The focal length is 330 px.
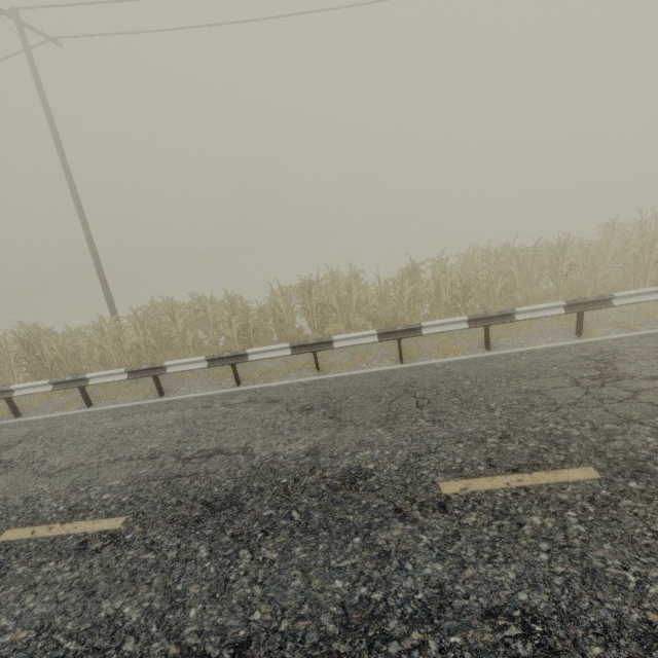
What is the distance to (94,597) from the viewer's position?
342 cm

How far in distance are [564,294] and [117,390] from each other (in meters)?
12.9

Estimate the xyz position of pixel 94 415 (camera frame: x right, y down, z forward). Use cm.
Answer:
(-545, 202, 764)

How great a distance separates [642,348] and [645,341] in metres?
0.37

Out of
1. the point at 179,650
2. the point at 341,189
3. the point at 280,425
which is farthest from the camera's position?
the point at 341,189

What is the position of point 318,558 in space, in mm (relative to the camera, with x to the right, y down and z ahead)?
(-111, 2371, 3395)

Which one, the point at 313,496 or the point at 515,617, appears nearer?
the point at 515,617

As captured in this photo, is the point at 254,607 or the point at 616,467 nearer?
the point at 254,607

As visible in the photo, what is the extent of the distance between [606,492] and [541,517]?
0.81m

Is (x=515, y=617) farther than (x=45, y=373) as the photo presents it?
No

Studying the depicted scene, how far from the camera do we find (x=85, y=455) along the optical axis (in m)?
5.97

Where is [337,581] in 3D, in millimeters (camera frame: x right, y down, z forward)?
(84, 2420, 3154)

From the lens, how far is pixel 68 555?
3.96 m

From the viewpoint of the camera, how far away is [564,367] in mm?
6070

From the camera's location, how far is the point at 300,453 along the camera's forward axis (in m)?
4.98

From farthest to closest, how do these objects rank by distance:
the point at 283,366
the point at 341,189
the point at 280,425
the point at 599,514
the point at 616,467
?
the point at 341,189 > the point at 283,366 > the point at 280,425 > the point at 616,467 > the point at 599,514

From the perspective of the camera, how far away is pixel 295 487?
14.3 feet

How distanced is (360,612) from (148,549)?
2573mm

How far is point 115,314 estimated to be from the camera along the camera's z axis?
46.7ft

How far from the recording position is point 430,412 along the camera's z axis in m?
5.42

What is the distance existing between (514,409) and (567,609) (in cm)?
282
